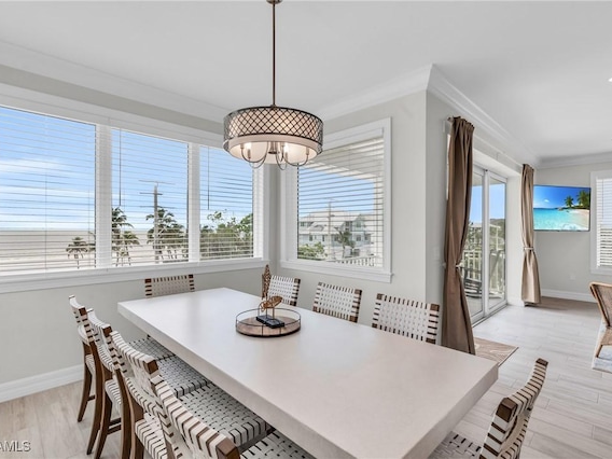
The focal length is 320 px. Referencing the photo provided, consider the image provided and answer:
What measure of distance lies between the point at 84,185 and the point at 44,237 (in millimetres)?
542

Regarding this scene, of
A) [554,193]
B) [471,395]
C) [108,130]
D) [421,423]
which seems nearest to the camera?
[421,423]

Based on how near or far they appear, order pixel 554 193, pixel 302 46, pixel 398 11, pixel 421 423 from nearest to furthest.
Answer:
pixel 421 423
pixel 398 11
pixel 302 46
pixel 554 193

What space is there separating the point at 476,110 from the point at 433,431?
3676 millimetres

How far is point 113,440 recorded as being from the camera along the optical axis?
6.82ft

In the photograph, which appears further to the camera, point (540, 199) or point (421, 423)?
point (540, 199)

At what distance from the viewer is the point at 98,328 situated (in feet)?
4.87

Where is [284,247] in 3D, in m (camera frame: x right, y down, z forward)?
(-0.29, 0.24, 4.34)

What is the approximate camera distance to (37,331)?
263 centimetres

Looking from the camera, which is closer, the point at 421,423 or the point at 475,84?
the point at 421,423

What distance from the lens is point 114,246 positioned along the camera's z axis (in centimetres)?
306

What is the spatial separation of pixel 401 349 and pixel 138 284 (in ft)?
8.74

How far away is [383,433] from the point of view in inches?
38.5

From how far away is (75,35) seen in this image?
2.31 metres

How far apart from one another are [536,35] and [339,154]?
6.46 feet

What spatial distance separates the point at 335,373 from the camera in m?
1.38

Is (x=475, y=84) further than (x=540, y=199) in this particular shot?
No

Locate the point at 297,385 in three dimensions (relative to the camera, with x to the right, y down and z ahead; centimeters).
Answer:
(-3, 62, 127)

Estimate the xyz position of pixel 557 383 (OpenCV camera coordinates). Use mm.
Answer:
(2316, 1415, 3004)

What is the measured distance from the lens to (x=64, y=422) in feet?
7.34

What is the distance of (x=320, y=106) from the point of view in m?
3.70

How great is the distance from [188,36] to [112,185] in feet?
5.14

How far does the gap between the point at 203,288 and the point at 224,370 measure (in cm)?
241
